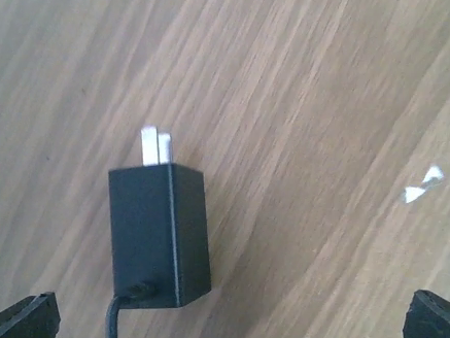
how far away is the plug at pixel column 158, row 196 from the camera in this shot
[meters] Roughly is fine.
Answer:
about 0.14 meters
